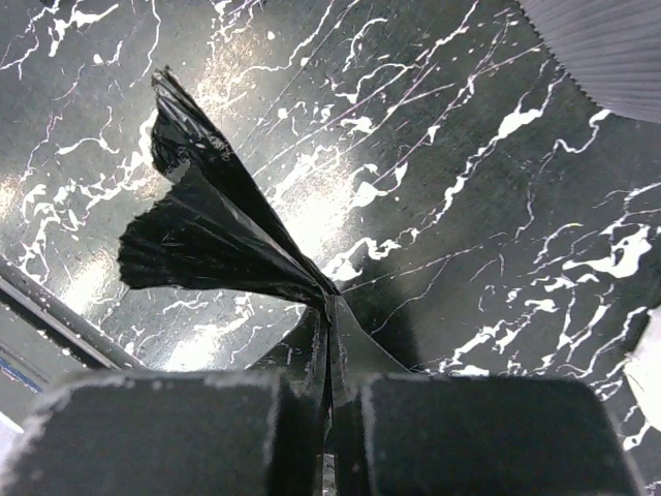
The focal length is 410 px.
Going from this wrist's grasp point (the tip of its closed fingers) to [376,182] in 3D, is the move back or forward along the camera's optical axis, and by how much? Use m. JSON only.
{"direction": "forward", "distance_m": 0.138}

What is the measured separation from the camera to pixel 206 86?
27.9 cm

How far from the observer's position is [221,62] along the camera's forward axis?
27.2cm

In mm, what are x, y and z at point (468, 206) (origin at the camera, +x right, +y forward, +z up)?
(94, 285, 33)

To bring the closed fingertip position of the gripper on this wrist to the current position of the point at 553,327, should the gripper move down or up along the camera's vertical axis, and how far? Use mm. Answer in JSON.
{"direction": "down", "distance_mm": 38}

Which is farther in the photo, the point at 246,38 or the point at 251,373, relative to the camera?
the point at 246,38

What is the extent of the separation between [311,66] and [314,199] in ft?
0.295

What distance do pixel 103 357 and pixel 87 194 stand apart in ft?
0.533

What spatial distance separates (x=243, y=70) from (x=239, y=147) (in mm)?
51

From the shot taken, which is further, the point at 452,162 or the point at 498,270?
the point at 498,270

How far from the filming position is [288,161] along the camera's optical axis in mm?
290

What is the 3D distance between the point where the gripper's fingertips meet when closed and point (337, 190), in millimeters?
157

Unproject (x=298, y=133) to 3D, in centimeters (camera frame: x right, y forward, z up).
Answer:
(-2.5, 28.2, 8.3)

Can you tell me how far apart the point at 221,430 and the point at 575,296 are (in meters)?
0.326

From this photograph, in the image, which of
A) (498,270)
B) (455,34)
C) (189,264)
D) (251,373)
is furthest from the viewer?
(498,270)

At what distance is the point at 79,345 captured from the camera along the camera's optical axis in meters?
0.382

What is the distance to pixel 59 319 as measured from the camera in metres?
0.369

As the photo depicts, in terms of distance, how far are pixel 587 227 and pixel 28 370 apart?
0.501m

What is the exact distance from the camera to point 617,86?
237mm

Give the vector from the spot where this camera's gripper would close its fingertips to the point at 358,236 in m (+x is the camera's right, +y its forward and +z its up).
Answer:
(0.020, 0.153, 0.031)

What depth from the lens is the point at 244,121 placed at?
0.284m

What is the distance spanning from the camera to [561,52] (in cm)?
24.3

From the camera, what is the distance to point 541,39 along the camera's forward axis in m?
0.245

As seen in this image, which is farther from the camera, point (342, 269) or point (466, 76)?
point (342, 269)

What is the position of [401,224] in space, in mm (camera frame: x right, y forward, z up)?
(49, 295, 20)

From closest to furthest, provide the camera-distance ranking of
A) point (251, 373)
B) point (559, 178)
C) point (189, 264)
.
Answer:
point (251, 373)
point (189, 264)
point (559, 178)

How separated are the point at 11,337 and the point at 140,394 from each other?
452 mm
